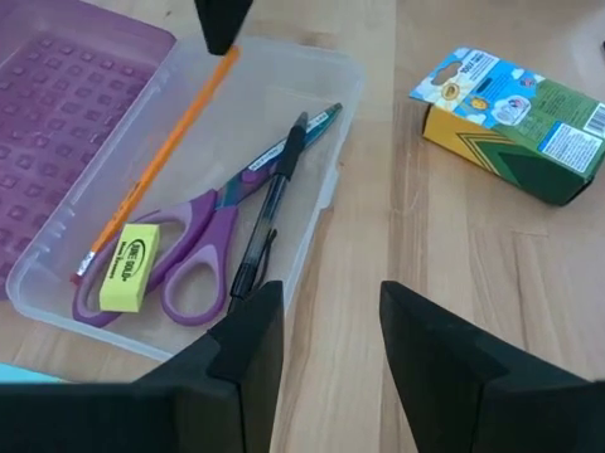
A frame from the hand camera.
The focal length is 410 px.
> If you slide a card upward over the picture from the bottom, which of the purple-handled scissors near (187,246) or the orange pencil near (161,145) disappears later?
The orange pencil
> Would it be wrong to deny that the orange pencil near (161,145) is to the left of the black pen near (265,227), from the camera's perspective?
Yes
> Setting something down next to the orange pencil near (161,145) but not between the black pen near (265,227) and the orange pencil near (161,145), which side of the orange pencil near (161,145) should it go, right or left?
Left
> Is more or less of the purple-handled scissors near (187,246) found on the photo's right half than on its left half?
Less
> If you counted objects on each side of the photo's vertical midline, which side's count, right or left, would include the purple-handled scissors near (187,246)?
Left
